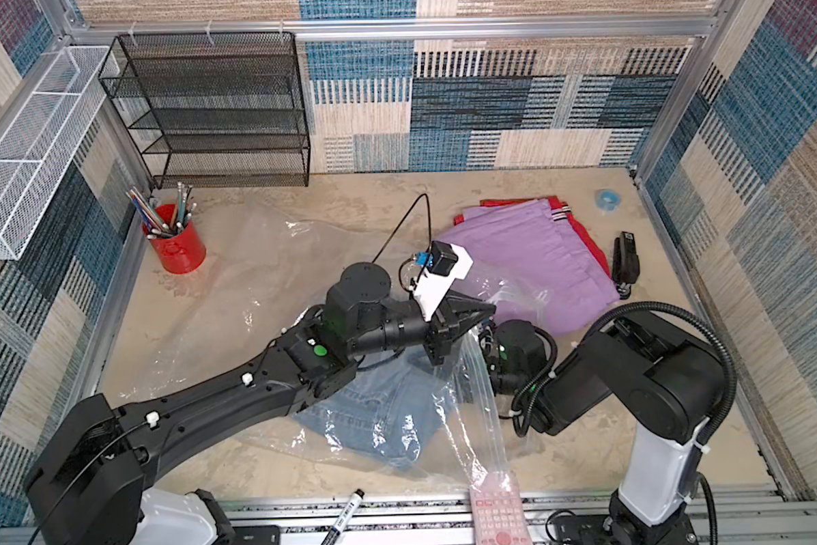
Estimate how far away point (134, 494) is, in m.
0.405
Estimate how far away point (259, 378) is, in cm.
52.6
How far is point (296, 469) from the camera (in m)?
0.825
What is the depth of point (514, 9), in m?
0.957
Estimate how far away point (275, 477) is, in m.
0.823
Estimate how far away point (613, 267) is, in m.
1.061
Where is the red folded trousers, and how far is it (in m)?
(557, 206), 1.112 m
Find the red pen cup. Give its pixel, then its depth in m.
(180, 250), 1.015 m
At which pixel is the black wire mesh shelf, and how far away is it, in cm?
(210, 108), 111.8 cm
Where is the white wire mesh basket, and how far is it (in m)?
(1, 207), 0.725 m
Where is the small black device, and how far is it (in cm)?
(624, 272), 100.1 cm
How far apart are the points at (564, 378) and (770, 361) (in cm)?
47.6
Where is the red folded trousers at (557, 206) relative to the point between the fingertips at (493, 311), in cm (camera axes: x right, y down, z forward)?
23.6, -15.4, 43.4
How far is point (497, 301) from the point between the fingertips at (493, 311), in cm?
1.3
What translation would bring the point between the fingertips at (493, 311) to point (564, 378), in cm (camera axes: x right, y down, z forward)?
8.8, 8.4, -1.2
